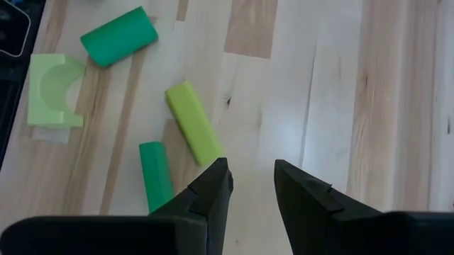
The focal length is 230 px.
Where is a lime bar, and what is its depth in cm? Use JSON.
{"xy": [183, 101], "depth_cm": 20.4}
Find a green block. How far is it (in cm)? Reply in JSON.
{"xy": [111, 42], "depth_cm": 20.0}
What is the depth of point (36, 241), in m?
0.04
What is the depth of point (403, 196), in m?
0.21
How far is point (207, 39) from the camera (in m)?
0.23
